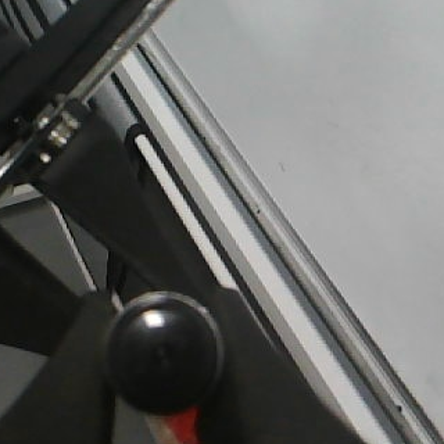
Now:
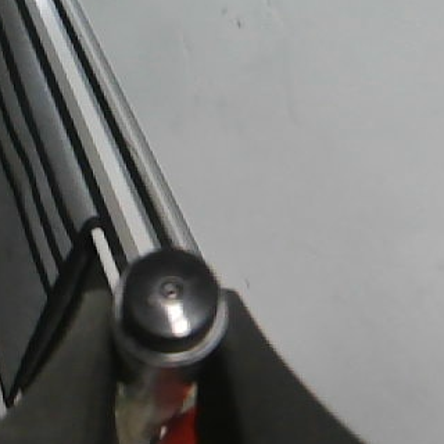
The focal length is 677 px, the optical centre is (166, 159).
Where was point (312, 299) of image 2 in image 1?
[347, 176]
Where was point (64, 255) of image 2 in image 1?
hidden
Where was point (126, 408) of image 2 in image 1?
on the gripper
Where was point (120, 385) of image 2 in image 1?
on the gripper
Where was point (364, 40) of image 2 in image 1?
out of view
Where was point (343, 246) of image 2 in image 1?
[366, 116]
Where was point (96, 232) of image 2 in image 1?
[140, 142]
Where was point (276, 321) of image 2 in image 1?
[318, 203]
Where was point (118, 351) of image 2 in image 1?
on the gripper
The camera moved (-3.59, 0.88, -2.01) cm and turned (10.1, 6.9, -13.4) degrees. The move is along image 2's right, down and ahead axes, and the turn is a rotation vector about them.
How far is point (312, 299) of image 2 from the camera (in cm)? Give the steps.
In image 1: (347, 176)
Lens distortion: small
Corrected for the turn = (347, 176) rotated by (-10.1, -6.9, 13.4) degrees = (243, 327)
Disparity in x = 243 - 312 = -69 px
Pixels from centre = 243 - 166 = 77 px
Depth = (focal length * move right - pixels from centre * move ahead) / disparity = (677 * (-3.59) - 77 * (-2.01)) / (-69) = (-2430.43 - (-154.77)) / (-69) = -2275.66 / (-69) = 33.0 cm
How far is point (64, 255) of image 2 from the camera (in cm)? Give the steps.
In image 1: hidden, so can't triangulate
Estimated depth: about 58.3 cm
